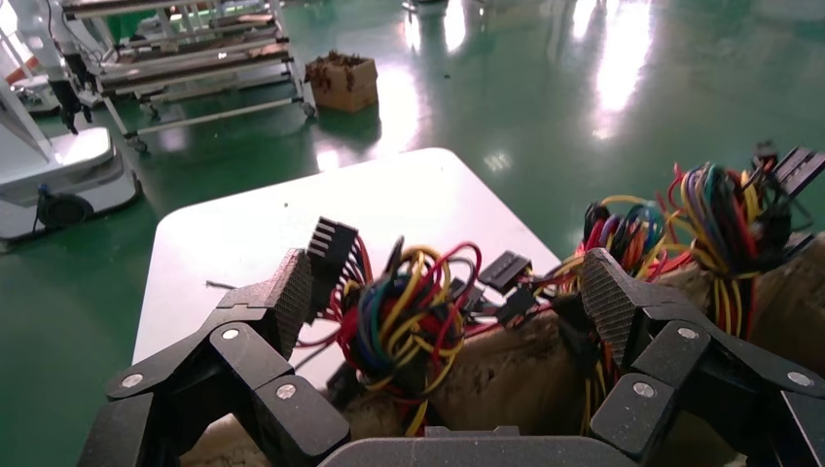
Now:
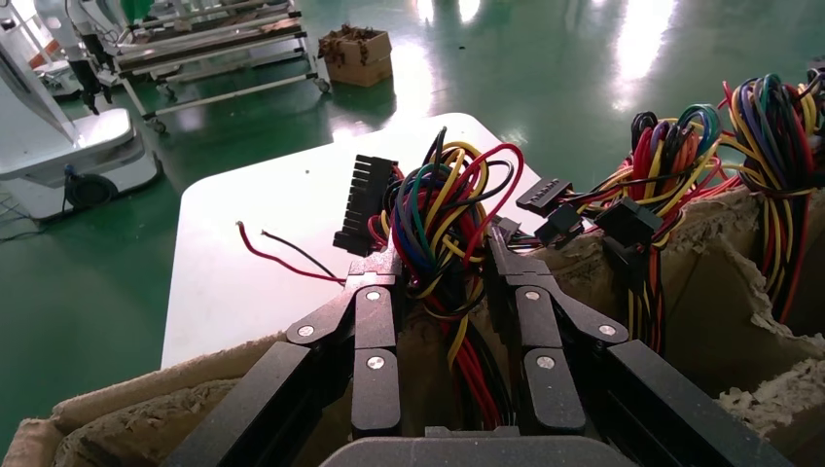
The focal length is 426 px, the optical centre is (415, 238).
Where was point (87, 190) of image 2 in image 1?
[60, 209]
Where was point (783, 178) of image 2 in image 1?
[728, 262]
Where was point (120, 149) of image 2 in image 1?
[98, 169]
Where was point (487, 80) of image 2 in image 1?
[471, 109]
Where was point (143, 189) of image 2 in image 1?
[120, 209]
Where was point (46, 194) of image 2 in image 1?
[16, 213]
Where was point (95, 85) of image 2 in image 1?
[75, 104]
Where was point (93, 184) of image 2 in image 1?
[68, 204]
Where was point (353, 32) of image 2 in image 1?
[340, 59]
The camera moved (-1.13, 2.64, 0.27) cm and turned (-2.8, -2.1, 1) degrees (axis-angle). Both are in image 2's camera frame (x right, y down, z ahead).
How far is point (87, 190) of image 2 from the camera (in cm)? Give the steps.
In image 1: (60, 209)
Lens distortion: small
Without the rotation = (60, 209) rotated by (2.8, 2.1, -1) degrees = (84, 195)
Parallax in y = 195 − 190 = 5 px, too small to triangulate
Depth by eye ≈ 188.4 cm
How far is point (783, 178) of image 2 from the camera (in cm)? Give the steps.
In image 1: (728, 262)
Lens distortion: small
Without the rotation = (728, 262) rotated by (2.8, 2.1, -1) degrees = (752, 236)
Parallax in y = 236 − 178 = 58 px
Pixels from centre = 236 − 238 = -2 px
Depth = (focal length × move down − pixels from centre × move ahead) ÷ parallax = (426 × 2.64 − (-2) × 0.27) ÷ 58 = (1124.64 − (-0.54)) ÷ 58 = 1125.18 ÷ 58 = 19.4 cm
